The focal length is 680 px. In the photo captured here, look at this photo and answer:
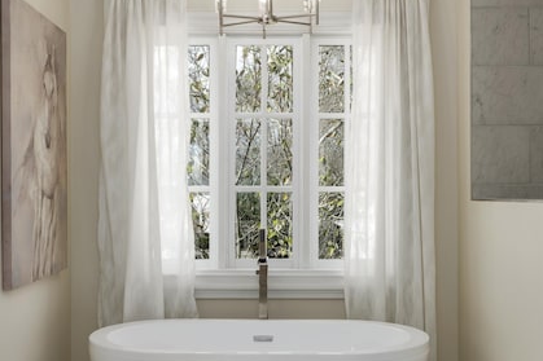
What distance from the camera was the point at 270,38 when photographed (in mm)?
4185

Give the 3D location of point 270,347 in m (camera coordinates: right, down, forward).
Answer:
(-0.01, 0.93, 3.75)

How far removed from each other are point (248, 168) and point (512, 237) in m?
1.63

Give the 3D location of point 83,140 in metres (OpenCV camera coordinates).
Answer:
(-1.12, -0.24, 4.05)

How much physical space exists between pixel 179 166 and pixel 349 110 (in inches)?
41.9

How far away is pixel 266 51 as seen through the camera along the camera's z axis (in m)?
4.19

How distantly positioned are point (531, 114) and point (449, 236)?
2.73 feet

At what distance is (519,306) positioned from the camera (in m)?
3.14

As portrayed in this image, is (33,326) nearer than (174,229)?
Yes

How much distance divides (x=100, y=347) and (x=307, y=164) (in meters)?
1.66

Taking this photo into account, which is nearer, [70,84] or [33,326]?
[33,326]

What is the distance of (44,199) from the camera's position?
3424mm

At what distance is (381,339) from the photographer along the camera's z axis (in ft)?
11.8

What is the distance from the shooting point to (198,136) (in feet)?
13.7

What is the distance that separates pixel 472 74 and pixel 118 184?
2089 mm

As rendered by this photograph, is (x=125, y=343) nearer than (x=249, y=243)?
Yes

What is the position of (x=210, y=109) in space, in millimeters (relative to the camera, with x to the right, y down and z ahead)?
(-370, -431, 4157)

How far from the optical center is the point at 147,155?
155 inches

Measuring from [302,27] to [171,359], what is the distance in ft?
7.04

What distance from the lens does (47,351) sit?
3553 millimetres

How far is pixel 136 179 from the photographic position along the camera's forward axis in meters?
3.90
